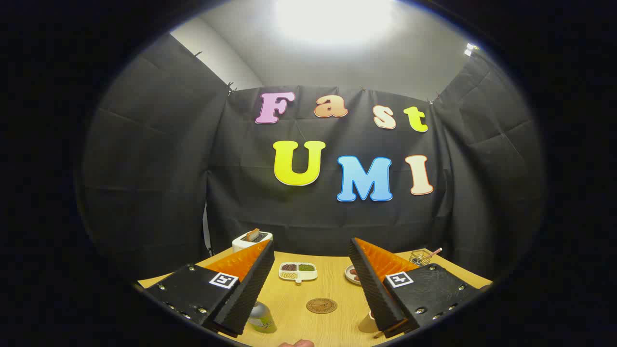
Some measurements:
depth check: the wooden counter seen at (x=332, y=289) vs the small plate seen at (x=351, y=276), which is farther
the small plate
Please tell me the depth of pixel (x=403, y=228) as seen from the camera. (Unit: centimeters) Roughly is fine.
about 79 centimeters
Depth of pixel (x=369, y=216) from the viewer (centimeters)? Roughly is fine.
about 82 centimeters
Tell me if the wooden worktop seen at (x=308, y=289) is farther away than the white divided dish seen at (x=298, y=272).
no
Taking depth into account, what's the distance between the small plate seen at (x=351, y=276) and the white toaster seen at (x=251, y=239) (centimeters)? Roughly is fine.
about 42 centimeters
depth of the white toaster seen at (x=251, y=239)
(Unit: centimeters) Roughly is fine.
about 55 centimeters
